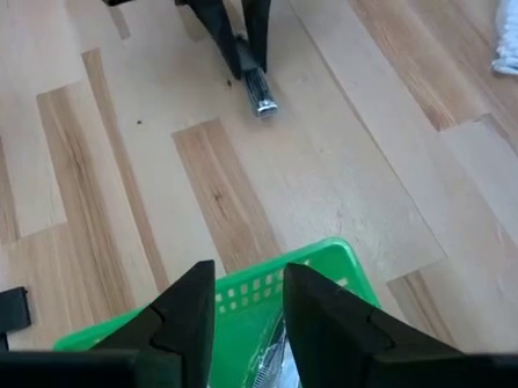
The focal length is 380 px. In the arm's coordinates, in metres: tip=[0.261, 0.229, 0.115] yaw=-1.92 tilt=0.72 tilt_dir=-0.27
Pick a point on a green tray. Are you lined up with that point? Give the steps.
Green tray: at (248, 290)
Where the gripper would land if lowered straight down: (247, 314)
Error right in the picture: about 0.001 m
Error up in the picture: about 0.010 m
Picture right, in the arm's axes = (cos(yaw), sin(yaw)) = (cos(-1.92), sin(-1.92)) = (-0.342, -0.940)
Picture up, in the arm's axes = (-sin(yaw), cos(yaw)) = (0.940, -0.342)
Move = error right * picture right + error up * picture up = 0.001 * (-0.342, -0.940) + 0.010 * (0.940, -0.342) = (0.009, -0.004) m
Goal = tip + move = (0.261, 0.229) + (0.009, -0.004) = (0.270, 0.225) m
Distance to move = sqrt(0.009^2 + (-0.004)^2) = 0.010 m
Lined up (within 0.02 m)? 0.010 < 0.02, so yes
